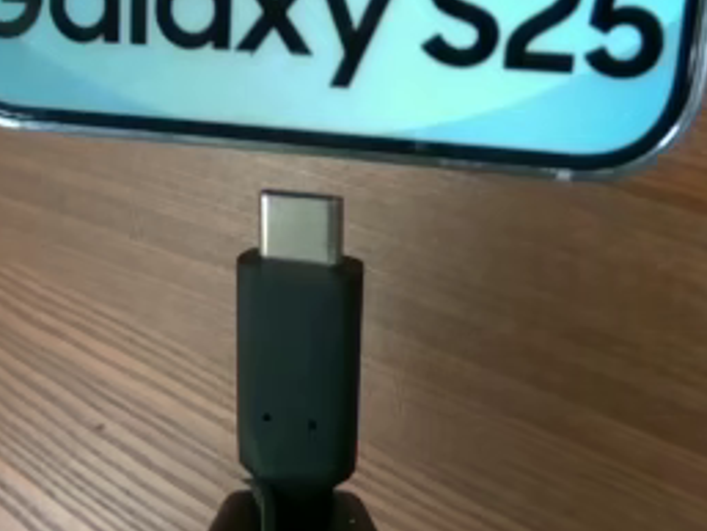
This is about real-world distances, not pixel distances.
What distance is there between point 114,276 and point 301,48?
33.5 cm

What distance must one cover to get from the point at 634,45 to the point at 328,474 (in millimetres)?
50

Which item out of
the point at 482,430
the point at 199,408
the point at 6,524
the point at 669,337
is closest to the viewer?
the point at 669,337

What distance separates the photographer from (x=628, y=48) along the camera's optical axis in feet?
0.247

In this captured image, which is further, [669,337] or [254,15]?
[669,337]

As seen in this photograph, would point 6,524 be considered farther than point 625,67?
Yes

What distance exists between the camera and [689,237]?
1.014ft

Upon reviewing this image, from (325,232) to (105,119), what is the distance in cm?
2.5

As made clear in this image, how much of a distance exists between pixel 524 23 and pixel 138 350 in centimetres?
33.6

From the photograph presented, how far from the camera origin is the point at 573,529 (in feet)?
1.037

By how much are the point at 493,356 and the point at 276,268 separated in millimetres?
250

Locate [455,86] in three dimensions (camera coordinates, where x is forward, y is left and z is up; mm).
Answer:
(79, -9, 16)

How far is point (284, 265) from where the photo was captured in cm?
9.0

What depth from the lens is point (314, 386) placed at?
0.299 feet

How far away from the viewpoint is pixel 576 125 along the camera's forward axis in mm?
78

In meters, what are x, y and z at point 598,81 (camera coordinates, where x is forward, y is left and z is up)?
(0.077, -0.021, 0.016)

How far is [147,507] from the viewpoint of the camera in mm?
380

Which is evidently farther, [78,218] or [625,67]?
[78,218]

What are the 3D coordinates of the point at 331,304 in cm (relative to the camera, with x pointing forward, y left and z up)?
(9.0, 0.2, -0.4)

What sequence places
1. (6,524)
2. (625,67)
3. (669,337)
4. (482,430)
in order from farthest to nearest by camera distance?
(6,524) → (482,430) → (669,337) → (625,67)

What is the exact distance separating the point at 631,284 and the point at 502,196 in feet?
0.181

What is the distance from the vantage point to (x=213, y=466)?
370 millimetres

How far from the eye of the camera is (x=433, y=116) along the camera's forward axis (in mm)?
80
